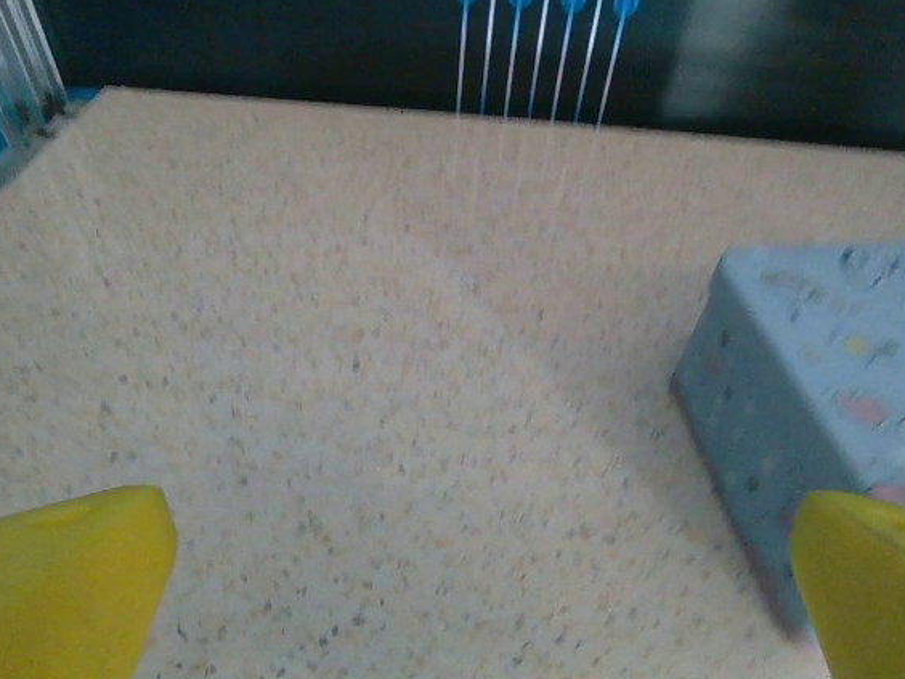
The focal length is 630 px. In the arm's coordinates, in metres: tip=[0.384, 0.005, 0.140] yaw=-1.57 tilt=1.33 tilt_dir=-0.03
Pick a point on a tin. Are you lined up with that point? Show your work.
Tin: pixel (857, 374)
Going straight down, the gripper lands: below the image
Gap right in the image ~ 0.128 m
Gap up in the image ~ 0.087 m
Image right, in the arm's axes = (cos(yaw), sin(yaw)) = (cos(-1.57), sin(-1.57)) = (0.001, -1.000)
Image up, in the arm's axes = (-sin(yaw), cos(yaw)) = (1.000, 0.001)
Move = gap right * image right + gap up * image up = 0.128 * (0.001, -1.000) + 0.087 * (1.000, 0.001) = (0.087, -0.128) m
Goal = tip + move = (0.384, 0.005) + (0.087, -0.128) = (0.471, -0.123) m
Length of the move = sqrt(0.087**2 + (-0.128)**2) = 0.155 m
Lined up (within 0.02 m)? 0.155 >= 0.02, so no
